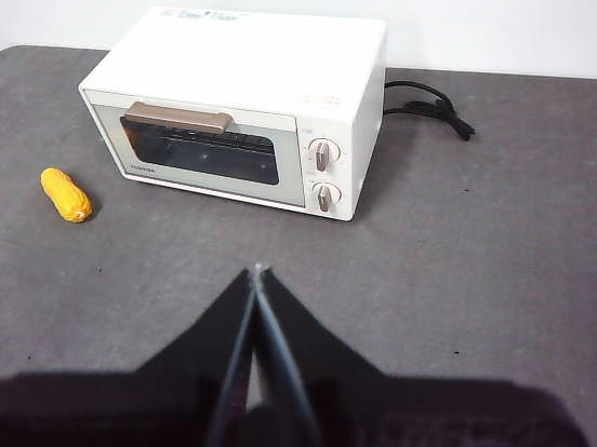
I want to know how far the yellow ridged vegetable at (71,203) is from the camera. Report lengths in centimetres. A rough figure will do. 71
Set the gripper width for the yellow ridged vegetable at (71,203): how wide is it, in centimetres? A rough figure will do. 4
